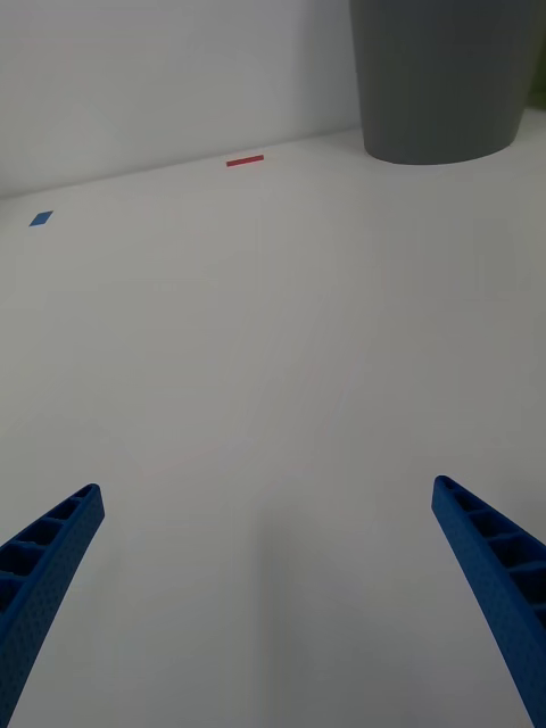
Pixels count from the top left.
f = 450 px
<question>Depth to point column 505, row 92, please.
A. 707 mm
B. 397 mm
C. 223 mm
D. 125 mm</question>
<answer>B.</answer>
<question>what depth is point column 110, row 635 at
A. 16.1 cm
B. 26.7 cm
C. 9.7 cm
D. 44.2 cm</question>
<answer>A.</answer>
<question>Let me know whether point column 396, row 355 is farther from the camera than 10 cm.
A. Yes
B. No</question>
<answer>A.</answer>
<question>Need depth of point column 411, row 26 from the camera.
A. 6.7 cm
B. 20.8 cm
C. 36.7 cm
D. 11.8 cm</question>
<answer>C.</answer>
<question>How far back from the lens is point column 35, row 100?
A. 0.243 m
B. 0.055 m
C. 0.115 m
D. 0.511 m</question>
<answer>D.</answer>
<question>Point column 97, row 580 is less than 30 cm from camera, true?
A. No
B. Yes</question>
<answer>B.</answer>
